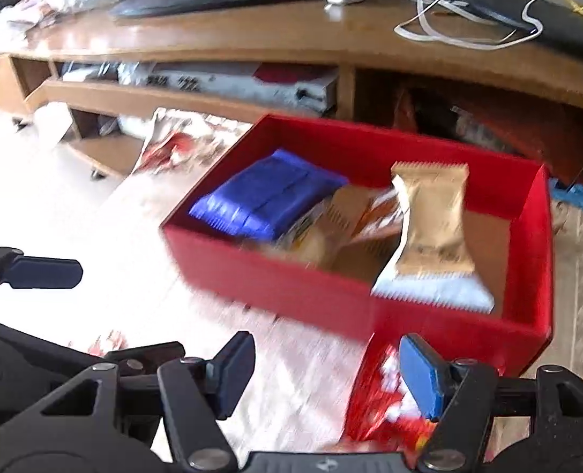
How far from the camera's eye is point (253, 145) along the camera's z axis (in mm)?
389

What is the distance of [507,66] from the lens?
0.326 m

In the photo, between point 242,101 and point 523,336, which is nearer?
point 523,336

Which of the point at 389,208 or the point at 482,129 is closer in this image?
the point at 389,208

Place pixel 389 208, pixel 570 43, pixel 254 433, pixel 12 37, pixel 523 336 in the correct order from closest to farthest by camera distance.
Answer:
pixel 523 336, pixel 254 433, pixel 389 208, pixel 570 43, pixel 12 37

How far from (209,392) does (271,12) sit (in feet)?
1.804

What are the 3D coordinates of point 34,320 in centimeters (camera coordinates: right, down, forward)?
(-25.4, 7.9, 32.6)

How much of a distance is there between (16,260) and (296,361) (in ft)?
0.660

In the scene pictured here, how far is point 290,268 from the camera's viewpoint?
0.256 metres

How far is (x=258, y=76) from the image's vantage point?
0.492m

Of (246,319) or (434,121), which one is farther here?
(434,121)

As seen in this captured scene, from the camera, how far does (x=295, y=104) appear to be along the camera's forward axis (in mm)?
474

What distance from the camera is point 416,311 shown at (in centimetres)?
22.8

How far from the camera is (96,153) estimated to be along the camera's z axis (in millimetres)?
813

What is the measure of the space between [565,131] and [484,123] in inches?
4.56

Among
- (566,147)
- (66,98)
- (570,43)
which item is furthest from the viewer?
(66,98)

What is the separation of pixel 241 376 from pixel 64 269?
0.146 m

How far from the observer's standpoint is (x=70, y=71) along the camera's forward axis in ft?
2.317

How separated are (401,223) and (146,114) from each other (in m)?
0.469

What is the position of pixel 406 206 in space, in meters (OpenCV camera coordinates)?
(0.076, -0.020, 0.258)

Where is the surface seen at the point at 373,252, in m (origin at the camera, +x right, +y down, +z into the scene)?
(0.066, 0.013, 0.319)

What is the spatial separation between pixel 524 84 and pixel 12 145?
1656mm

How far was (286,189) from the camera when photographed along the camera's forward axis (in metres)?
0.306
